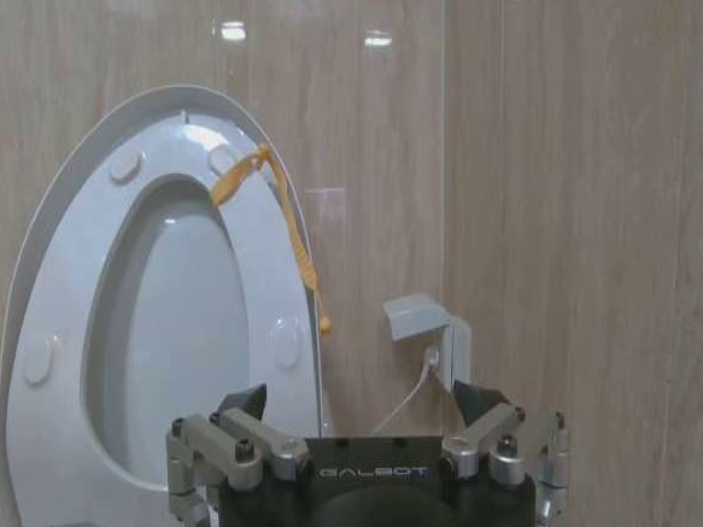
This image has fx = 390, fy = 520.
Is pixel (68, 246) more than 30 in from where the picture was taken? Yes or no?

no

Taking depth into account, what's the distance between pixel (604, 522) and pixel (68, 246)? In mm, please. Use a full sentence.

The real-world distance between pixel (604, 522) and pixel (68, 246) is approximately 682 mm.

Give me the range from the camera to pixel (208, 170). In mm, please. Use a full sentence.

The distance from the camera to pixel (208, 170) is 530 mm.

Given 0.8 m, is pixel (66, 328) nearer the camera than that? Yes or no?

yes

